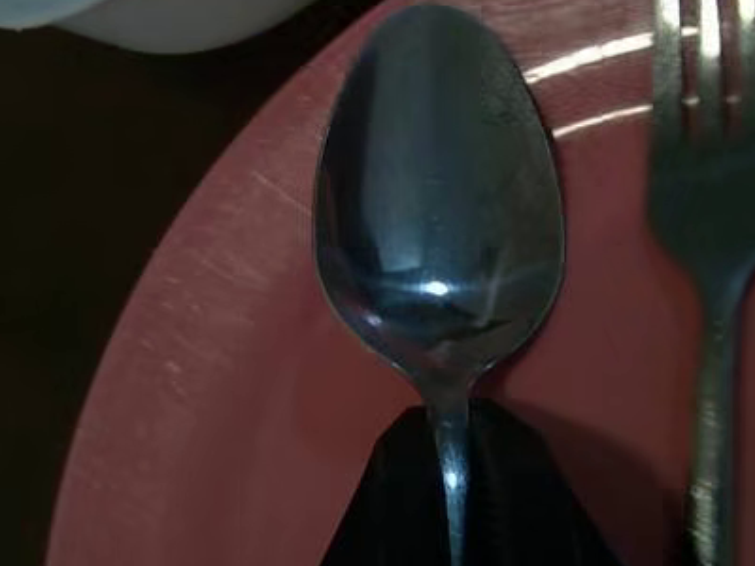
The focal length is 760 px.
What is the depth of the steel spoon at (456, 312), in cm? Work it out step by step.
Physical size ≈ 3.1 cm
Edge pixels: (336, 312), (548, 312)
Size in the image = 548 - 336 = 212 px
Distance from the camera = focal length * physical size / size in the image = 760 * 3.1 / 212 = 11.1 cm
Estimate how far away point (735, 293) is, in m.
0.09
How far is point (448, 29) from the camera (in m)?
0.12
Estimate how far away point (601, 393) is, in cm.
9.8
